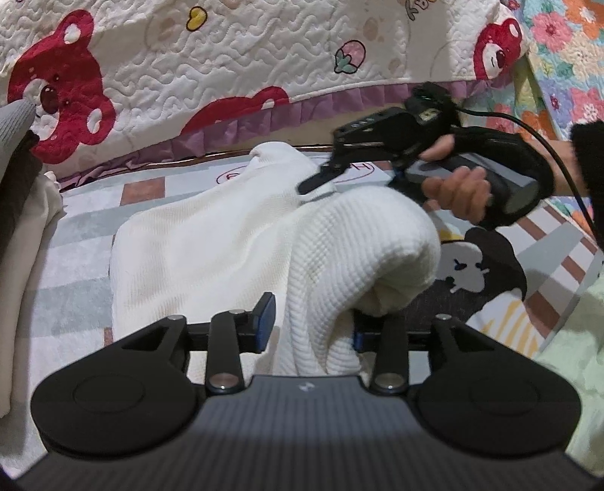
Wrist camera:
does the spot at pixel (201, 25) sit closer to the lens than the striped mat @ (67, 286) does
no

At what distance from the camera does the white garment @ (233, 242) appear? Roughly is fine.
11 inches

How far away does the spot at pixel (183, 254) sit from the point where this was shot? Roughly is fine.
10 inches

I want to know how far the quilt @ (226, 57) is from the camera. Roughly is fine.
15 inches

Can you tell if the spot at pixel (436, 79) is more than 10 inches away from the camera?
yes

Is the spot at pixel (446, 365) nearer than 5.4 inches to the camera or not?
yes

How much distance lies between the spot at pixel (254, 131) and the quilt @ (226, 57), point to point? Roughly is fine.
6 inches

Which one is more distant from the lens: the spot at pixel (254, 131) or the spot at pixel (430, 405)?
the spot at pixel (254, 131)

